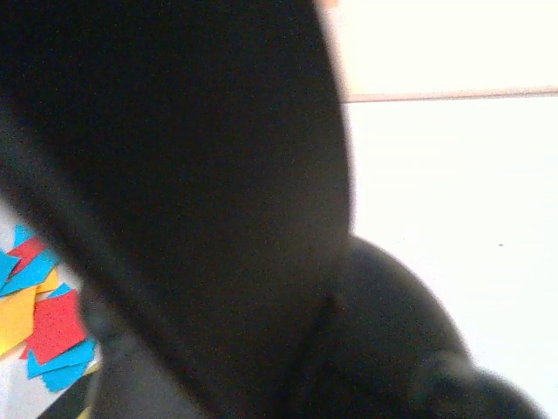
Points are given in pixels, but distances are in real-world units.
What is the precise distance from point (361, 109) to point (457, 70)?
131 millimetres

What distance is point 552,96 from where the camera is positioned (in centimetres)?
44.5

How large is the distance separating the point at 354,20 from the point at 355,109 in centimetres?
10.4

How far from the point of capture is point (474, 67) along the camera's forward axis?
434mm

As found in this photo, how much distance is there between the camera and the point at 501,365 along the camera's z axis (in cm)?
24.3

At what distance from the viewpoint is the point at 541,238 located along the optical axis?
0.995 ft

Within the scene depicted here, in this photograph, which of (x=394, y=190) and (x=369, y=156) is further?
(x=369, y=156)

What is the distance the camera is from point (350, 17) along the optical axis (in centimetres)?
39.7

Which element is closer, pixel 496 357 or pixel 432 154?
pixel 496 357

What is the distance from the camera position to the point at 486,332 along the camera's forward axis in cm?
25.8

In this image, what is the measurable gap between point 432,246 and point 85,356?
1.018 ft

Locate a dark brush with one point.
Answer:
(217,175)

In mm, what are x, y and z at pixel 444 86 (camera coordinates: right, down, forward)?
(223, -164, 455)

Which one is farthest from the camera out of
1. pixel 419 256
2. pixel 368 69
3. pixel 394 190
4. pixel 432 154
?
pixel 368 69

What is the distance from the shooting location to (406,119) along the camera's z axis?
42.9 centimetres

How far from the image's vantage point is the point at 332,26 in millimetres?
407

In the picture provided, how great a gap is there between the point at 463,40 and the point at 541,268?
0.926 feet

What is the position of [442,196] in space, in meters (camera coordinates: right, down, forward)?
(0.167, -0.013, 0.345)
